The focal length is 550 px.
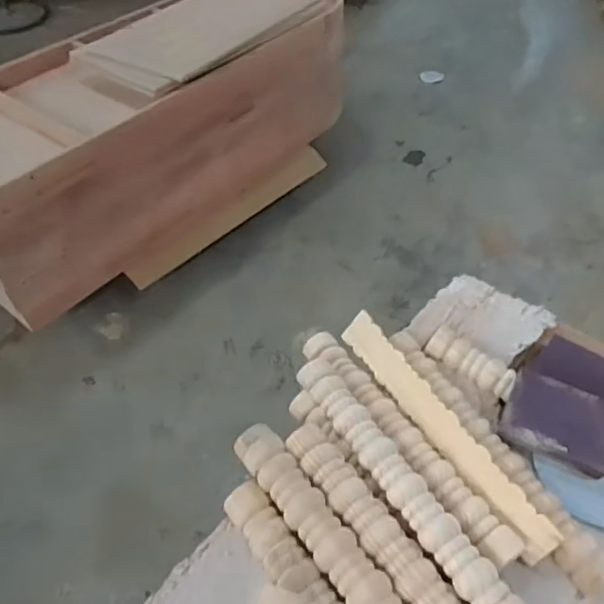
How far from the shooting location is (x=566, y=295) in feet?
4.867

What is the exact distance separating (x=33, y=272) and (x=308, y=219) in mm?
819

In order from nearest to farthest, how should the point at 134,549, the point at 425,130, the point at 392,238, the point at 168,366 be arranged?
the point at 134,549, the point at 168,366, the point at 392,238, the point at 425,130

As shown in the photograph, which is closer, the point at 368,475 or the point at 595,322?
the point at 368,475

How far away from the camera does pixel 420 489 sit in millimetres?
469

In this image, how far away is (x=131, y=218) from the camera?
1.373 metres

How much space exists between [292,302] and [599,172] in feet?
3.969

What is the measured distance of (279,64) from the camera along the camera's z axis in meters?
1.726

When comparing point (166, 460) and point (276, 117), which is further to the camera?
point (276, 117)

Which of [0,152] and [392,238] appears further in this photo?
[392,238]

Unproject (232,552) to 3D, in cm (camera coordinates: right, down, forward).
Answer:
(-5.9, 21.0, 45.9)

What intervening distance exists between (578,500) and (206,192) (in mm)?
1263

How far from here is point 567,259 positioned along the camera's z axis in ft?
5.344

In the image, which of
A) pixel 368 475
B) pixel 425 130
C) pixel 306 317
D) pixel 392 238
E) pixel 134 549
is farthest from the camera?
pixel 425 130

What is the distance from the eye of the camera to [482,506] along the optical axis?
0.473 meters

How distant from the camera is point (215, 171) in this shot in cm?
155.9

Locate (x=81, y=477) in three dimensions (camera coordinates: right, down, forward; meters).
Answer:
(-0.485, 0.387, 1.205)

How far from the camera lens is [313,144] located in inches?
73.32

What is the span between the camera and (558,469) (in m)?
0.514

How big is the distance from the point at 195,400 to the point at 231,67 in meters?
0.971

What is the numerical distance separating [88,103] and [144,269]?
1.401 ft

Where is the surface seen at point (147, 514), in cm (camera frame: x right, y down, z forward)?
(-31.6, 43.6, 112.3)

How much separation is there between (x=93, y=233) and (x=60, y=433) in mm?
455
